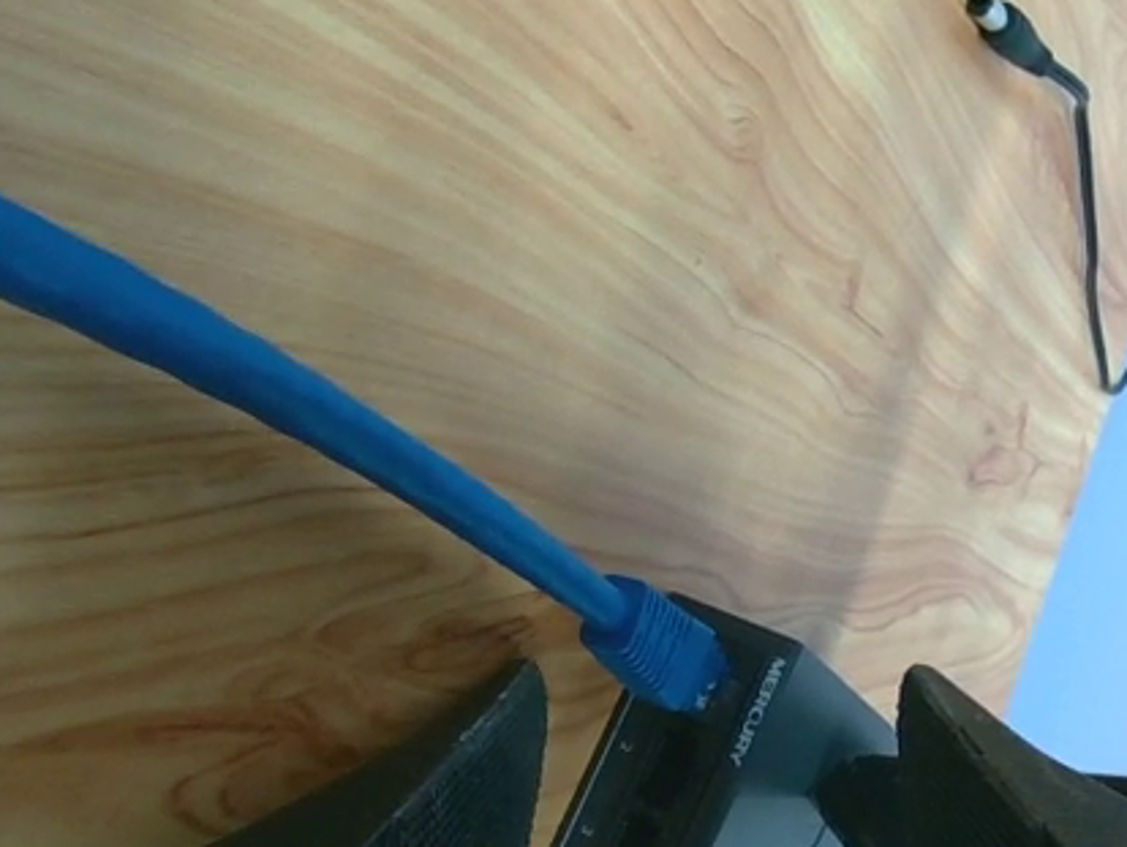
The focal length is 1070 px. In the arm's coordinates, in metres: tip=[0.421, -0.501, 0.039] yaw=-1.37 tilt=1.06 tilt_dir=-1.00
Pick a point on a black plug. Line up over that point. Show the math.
Black plug: at (1005, 25)
Spot straight below the gripper: (672, 673)
Gap right in the picture ≈ 0.132 m
Gap up in the picture ≈ 0.075 m
Picture right, in the arm's axes = (cos(yaw), sin(yaw)) = (cos(-1.37), sin(-1.37)) = (0.199, -0.980)
Picture up, in the arm's axes = (-sin(yaw), cos(yaw)) = (0.980, 0.199)
Move = gap right × picture right + gap up × picture up = 0.132 × (0.199, -0.980) + 0.075 × (0.980, 0.199) = (0.100, -0.114) m
Goal = tip + move = (0.421, -0.501) + (0.100, -0.114) = (0.521, -0.615) m
Distance to move = √(0.100² + (-0.114)²) = 0.152 m
Lined up already (within 0.02 m)? 0.152 ≥ 0.02, so no
